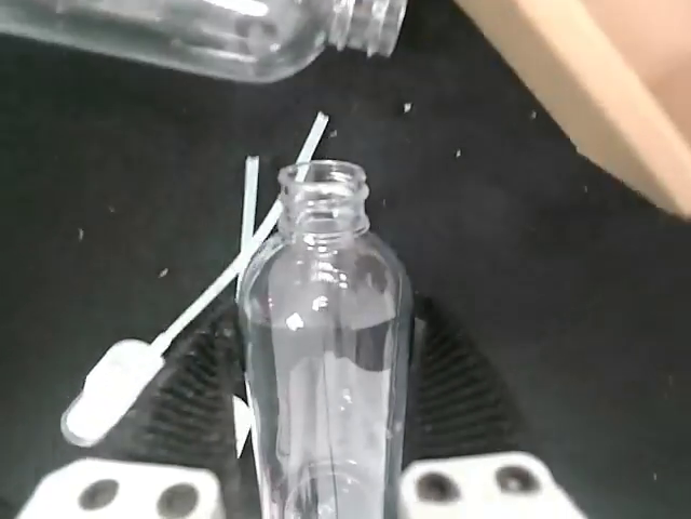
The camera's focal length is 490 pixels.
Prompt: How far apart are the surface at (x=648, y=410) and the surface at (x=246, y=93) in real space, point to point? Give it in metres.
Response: About 0.174 meters.

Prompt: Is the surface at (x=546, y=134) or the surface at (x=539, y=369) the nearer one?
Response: The surface at (x=546, y=134).

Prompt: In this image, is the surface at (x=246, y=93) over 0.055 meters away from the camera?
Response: Yes.

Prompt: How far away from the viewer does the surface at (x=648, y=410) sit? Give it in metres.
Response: About 0.177 meters.

